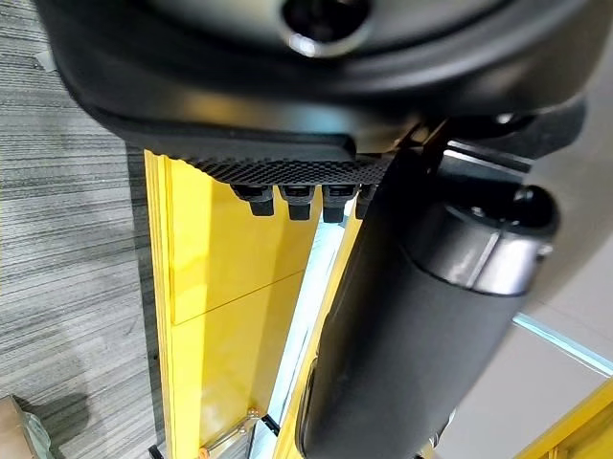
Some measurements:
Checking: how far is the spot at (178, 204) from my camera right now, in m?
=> 0.542 meters
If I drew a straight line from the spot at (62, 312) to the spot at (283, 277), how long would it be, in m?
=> 0.558 meters
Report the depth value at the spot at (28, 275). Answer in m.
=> 0.615 meters
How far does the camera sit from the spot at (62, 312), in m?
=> 0.708 meters
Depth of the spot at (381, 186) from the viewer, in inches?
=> 2.9 inches
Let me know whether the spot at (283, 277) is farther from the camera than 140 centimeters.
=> No
